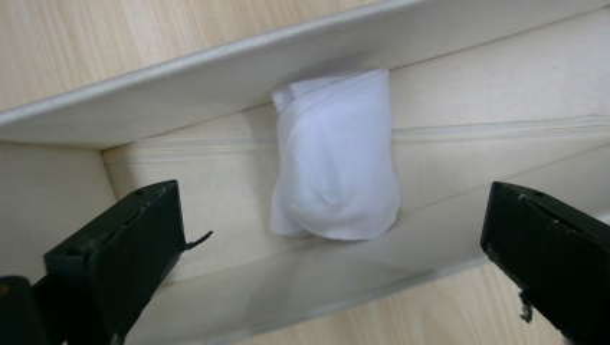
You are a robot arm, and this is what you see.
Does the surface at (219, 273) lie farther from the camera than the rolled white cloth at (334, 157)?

Yes

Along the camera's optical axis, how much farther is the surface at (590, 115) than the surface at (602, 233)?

~0.161 meters

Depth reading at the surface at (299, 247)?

~0.207 meters

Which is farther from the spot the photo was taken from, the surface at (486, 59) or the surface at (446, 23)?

The surface at (486, 59)

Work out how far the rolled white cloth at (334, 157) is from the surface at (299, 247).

~0.076 meters

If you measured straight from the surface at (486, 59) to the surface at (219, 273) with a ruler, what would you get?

~0.232 meters

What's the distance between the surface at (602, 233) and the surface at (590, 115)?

~0.223 meters

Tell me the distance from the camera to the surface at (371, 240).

~0.181 meters

